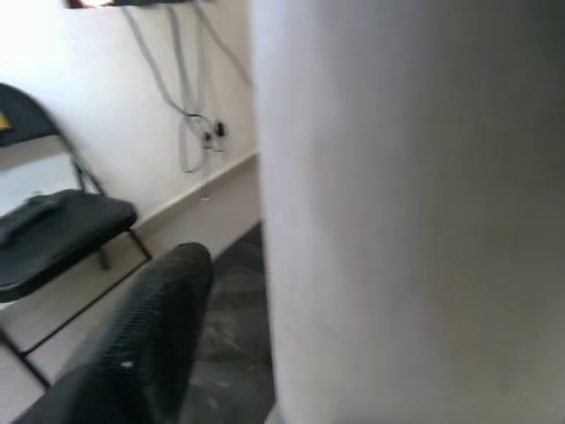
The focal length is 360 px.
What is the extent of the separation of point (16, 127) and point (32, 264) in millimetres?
348

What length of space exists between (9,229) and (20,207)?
0.092 meters

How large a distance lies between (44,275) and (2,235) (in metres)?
0.160

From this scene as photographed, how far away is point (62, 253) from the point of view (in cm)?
79.8

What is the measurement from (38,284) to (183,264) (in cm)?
87.1

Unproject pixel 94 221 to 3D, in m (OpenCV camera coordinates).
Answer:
(-0.456, 0.032, 0.864)

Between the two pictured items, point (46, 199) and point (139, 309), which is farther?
point (46, 199)

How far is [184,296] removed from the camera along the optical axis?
7.9 centimetres

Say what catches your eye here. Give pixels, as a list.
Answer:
- leg [415, 213]

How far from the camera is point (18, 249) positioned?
80.9 cm

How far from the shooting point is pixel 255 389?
81.9 cm

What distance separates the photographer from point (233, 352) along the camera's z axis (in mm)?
876

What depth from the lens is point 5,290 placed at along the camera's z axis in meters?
0.747

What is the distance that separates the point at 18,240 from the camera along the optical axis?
2.718 ft

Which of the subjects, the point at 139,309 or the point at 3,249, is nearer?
the point at 139,309

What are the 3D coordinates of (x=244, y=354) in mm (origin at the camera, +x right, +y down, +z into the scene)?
(-95, 358, 872)

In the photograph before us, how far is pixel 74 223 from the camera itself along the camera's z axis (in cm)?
86.4
